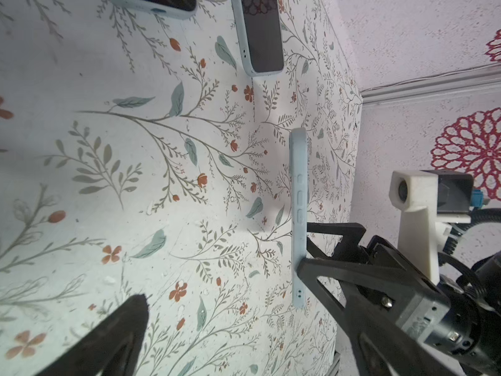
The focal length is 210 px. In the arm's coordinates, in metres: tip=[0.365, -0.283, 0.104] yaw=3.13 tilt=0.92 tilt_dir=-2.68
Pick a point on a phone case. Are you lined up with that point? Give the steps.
Phone case: pixel (238, 13)
Spot straight below the gripper: (141, 251)
Error right in the image ≈ 0.101 m
Error up in the image ≈ 0.202 m
Image right, in the arm's axes = (cos(yaw), sin(yaw)) = (cos(3.13), sin(3.13)) = (-1.000, 0.012)
Image up, in the arm's axes = (-sin(yaw), cos(yaw)) = (-0.012, -1.000)
Move = error right × image right + error up × image up = 0.101 × (-1.000, 0.012) + 0.202 × (-0.012, -1.000) = (-0.103, -0.201) m
Target = tip + move = (0.365, -0.283) + (-0.103, -0.201) = (0.262, -0.484) m
Distance to move = √((-0.103)² + (-0.201)²) = 0.226 m
Lined up (within 0.02 m)? 0.226 ≥ 0.02, so no
